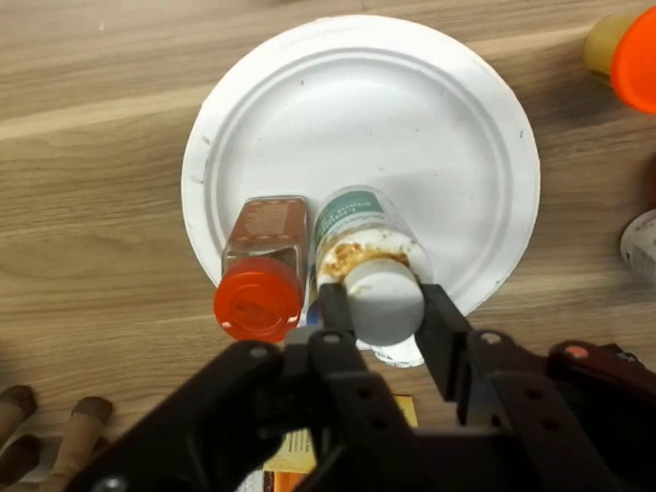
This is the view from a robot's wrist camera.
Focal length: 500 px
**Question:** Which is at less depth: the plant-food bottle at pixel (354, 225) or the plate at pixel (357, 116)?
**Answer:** The plant-food bottle is nearer.

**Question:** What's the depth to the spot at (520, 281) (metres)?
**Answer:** Close to 0.358 metres.

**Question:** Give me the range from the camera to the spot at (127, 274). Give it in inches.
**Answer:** Depth: 14.2 inches.

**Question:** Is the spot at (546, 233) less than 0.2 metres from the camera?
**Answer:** no

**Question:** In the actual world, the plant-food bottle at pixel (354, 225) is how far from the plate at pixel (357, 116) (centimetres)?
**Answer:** 14.1 centimetres or so.

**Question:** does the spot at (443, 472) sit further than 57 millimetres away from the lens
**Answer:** yes

